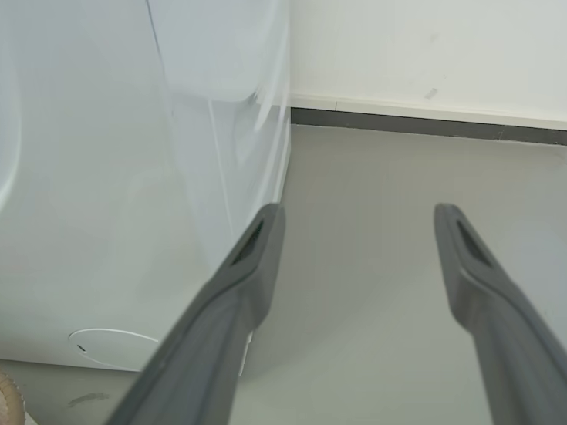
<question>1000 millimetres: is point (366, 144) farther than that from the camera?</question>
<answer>no</answer>
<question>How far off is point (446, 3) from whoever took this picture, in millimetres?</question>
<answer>665 millimetres</answer>
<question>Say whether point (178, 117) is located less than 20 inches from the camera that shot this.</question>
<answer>yes</answer>
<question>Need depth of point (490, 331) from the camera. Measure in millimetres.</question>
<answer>71 millimetres</answer>
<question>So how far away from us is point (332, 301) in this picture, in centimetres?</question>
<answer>57.1 centimetres</answer>
